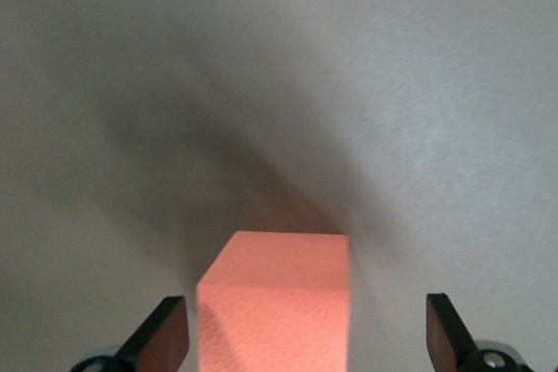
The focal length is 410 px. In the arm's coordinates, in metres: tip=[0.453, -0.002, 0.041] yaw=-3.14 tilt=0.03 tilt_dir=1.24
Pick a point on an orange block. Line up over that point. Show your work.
Orange block: pixel (272, 296)
Spot straight below the gripper: (307, 299)
Offset right in the picture ≈ -0.013 m
Offset up in the picture ≈ 0.007 m
Picture right, in the arm's axes = (cos(yaw), sin(yaw)) = (cos(-3.14), sin(-3.14)) = (-1.000, -0.002)
Picture up, in the arm's axes = (-sin(yaw), cos(yaw)) = (0.002, -1.000)
Move = offset right × picture right + offset up × picture up = -0.013 × (-1.000, -0.002) + 0.007 × (0.002, -1.000) = (0.013, -0.007) m
Target = tip + move = (0.453, -0.002) + (0.013, -0.007) = (0.466, -0.009) m
Length of the move = √(0.013² + (-0.007)²) = 0.015 m
Lined up already (within 0.02 m)? 0.015 < 0.02, so yes
